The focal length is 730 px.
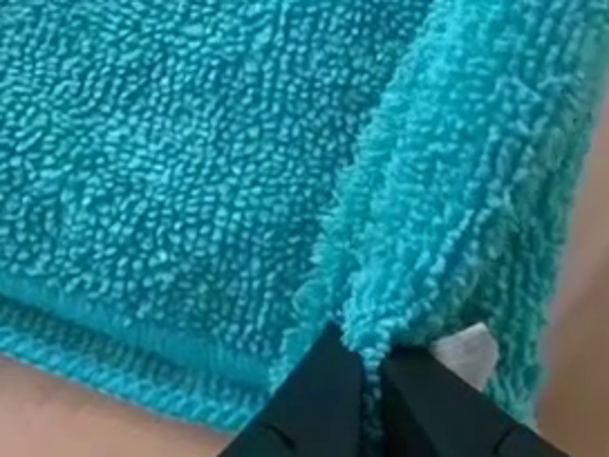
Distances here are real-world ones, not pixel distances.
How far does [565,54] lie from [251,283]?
56mm

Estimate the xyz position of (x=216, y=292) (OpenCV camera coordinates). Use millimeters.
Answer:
(-14, 10, 112)

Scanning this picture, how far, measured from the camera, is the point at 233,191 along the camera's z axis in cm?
11.2

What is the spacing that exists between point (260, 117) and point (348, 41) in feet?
0.06

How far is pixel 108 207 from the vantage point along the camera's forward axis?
113 mm

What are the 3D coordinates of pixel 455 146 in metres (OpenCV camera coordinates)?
(0.021, -0.011, 0.101)

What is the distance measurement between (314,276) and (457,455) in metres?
0.05

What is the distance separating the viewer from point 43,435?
0.381 feet

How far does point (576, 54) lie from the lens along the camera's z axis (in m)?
0.10

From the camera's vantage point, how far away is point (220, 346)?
112 mm

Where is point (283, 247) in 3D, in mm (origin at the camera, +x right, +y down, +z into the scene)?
(-3, 3, 112)

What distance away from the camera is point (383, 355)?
9.5 centimetres

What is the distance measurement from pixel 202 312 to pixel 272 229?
17mm

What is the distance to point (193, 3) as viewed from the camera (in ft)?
0.38

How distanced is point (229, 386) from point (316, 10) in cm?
6.0

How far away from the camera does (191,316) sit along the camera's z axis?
0.11 m

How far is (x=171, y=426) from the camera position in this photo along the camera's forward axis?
0.378ft
